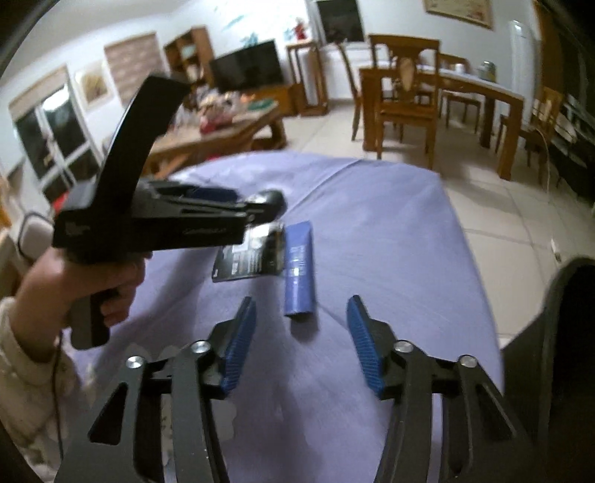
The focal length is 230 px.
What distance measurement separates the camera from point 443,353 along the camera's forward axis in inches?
4.62

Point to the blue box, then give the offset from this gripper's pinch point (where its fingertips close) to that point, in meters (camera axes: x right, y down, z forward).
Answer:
(299, 269), offset (0.000, -0.021, 0.044)

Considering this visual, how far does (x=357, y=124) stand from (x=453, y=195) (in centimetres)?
123.6

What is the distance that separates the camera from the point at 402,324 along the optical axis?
0.461 ft

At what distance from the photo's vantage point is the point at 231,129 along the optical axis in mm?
1478

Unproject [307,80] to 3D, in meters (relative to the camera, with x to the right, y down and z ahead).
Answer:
(0.121, -2.389, 2.606)

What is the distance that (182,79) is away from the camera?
8.7 cm

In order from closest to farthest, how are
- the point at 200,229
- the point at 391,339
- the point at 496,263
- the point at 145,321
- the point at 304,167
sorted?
the point at 391,339 → the point at 200,229 → the point at 145,321 → the point at 304,167 → the point at 496,263

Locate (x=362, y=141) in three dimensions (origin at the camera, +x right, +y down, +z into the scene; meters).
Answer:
(0.621, -1.047, 2.000)

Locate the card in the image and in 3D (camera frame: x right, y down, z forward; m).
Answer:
(252, 256), at (-0.041, 0.006, 0.204)

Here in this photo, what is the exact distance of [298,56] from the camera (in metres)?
2.330

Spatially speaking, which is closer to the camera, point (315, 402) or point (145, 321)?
point (315, 402)

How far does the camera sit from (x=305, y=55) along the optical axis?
7.563 feet

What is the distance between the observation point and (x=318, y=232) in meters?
0.218

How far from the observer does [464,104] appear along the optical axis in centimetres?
212.1

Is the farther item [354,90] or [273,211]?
[354,90]

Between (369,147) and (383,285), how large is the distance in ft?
6.528

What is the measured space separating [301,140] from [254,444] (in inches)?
97.24

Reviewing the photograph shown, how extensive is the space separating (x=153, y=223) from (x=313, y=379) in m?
0.130
